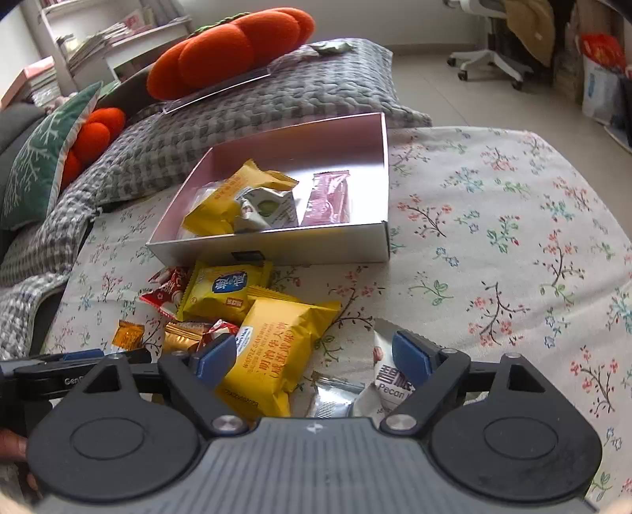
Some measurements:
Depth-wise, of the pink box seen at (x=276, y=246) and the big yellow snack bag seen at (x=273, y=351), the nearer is the big yellow snack bag.
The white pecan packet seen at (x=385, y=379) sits six inches from the camera.
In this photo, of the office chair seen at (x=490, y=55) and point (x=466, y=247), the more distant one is the office chair seen at (x=490, y=55).
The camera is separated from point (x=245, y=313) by nine inches.
